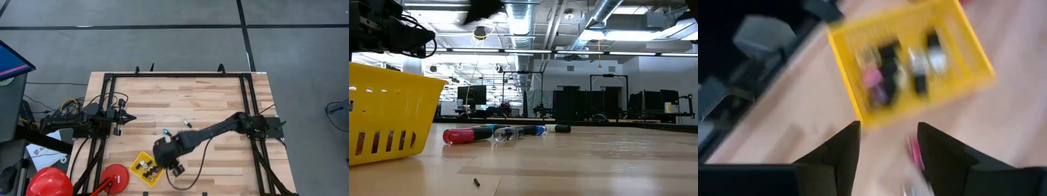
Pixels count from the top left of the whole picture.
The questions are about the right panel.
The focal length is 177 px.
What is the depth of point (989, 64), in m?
0.182
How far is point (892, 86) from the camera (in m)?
0.213
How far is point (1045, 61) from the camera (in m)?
0.249
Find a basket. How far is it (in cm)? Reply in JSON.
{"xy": [971, 49], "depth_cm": 19.6}
